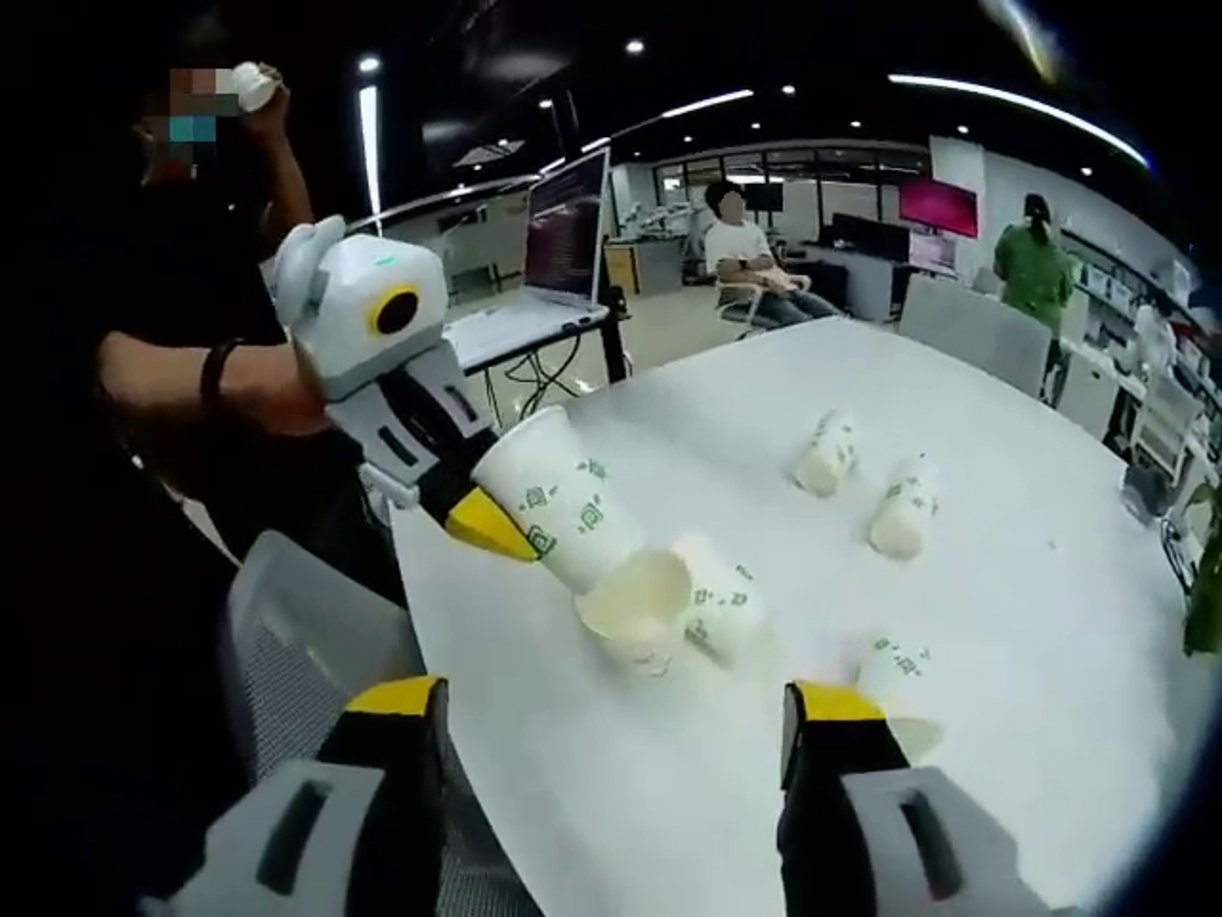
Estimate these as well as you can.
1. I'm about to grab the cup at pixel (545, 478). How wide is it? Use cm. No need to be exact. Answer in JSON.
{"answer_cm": 5}
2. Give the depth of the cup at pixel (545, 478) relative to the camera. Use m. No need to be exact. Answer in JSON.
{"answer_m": 0.18}
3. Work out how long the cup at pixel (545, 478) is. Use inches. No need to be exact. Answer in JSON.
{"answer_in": 3}
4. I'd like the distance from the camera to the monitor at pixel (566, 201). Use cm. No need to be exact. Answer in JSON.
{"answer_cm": 53}
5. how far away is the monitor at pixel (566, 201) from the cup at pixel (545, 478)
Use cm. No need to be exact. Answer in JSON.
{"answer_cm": 58}
